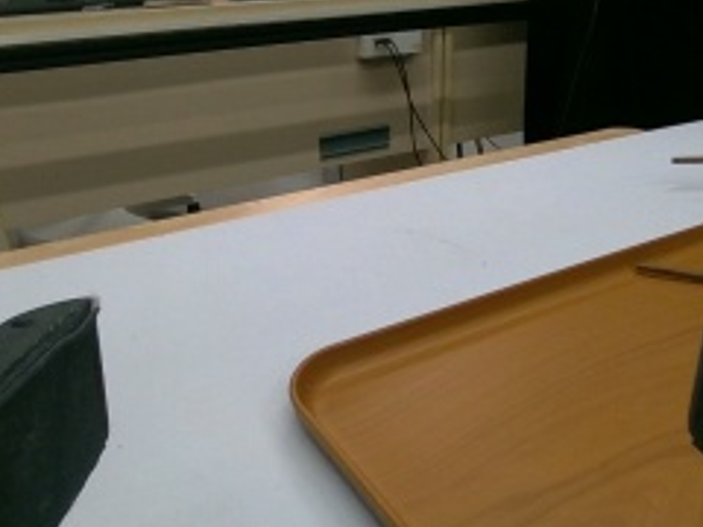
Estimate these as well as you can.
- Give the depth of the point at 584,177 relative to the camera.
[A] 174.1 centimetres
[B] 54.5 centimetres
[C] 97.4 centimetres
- B
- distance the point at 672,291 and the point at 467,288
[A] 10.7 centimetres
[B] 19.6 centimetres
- A
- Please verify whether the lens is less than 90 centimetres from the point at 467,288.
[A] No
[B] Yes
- B
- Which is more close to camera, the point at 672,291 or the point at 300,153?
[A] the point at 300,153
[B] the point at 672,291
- B
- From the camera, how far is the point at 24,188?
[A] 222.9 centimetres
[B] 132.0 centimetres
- B
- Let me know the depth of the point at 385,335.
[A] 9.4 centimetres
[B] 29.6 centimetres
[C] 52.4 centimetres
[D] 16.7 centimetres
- B
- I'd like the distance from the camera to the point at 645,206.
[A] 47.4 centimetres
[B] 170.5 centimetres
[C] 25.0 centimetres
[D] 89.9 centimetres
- A
